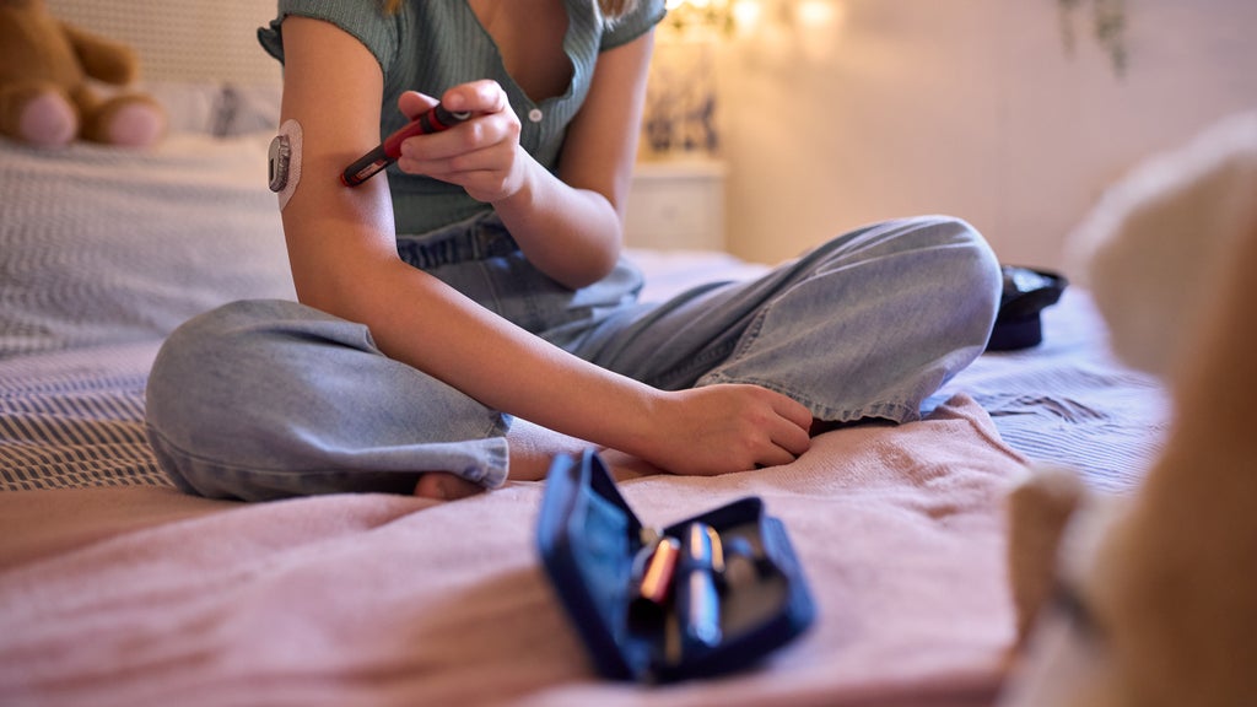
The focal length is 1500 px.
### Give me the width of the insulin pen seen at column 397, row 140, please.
roughly 20 mm

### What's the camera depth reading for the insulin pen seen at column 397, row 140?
It's 1273 mm away.

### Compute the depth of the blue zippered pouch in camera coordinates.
976 mm, roughly.

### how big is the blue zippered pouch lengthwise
I make the blue zippered pouch about 183 mm.

